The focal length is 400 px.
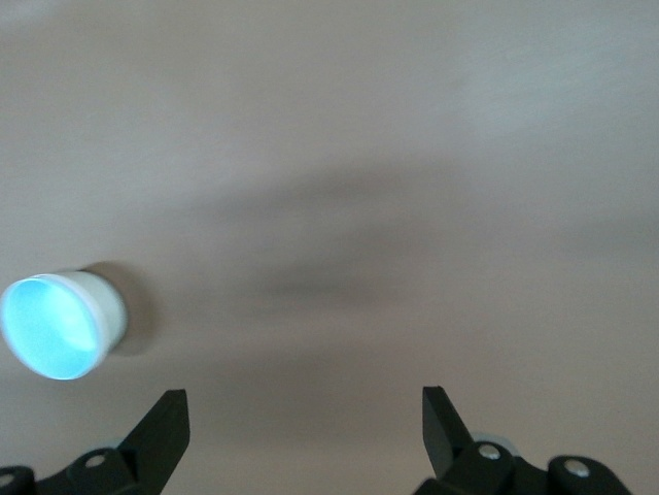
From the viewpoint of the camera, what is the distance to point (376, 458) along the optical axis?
1.436 ft

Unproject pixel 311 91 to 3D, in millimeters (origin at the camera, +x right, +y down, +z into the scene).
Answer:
(-18, -141, 355)

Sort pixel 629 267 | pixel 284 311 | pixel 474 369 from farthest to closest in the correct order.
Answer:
1. pixel 284 311
2. pixel 474 369
3. pixel 629 267

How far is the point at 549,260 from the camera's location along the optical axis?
34.0 centimetres

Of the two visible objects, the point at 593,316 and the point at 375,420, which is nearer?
the point at 593,316

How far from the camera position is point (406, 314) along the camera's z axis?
1.268 ft

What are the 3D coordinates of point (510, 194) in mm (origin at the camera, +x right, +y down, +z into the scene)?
(150, -46, 334)

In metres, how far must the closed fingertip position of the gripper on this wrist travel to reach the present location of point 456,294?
0.24

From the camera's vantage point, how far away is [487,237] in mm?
348

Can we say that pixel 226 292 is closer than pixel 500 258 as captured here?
No

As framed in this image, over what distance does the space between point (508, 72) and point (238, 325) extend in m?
0.35

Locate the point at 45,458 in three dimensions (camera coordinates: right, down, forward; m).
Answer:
(-0.419, 0.306, 0.578)

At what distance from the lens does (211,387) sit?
0.47 metres

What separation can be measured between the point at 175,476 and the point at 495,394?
1.397 feet

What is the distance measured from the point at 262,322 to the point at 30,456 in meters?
0.46

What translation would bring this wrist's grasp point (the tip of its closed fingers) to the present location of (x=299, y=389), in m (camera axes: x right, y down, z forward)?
(-0.026, 0.095, 0.277)

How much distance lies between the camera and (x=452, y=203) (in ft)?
1.14

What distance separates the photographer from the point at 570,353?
0.35 meters

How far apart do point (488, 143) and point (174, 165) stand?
30.2 cm

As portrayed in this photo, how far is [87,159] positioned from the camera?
1.415 feet

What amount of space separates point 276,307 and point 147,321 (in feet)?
0.55

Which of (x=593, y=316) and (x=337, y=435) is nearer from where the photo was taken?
(x=593, y=316)

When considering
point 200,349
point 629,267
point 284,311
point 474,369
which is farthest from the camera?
point 200,349

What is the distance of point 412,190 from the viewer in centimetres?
35.4

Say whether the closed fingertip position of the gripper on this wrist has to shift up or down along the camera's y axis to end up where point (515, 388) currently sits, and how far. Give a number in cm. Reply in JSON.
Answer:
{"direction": "down", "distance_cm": 7.3}

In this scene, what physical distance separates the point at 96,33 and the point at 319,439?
1.604ft

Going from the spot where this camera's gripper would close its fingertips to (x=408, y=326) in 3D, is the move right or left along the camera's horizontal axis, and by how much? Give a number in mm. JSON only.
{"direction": "right", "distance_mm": 85}
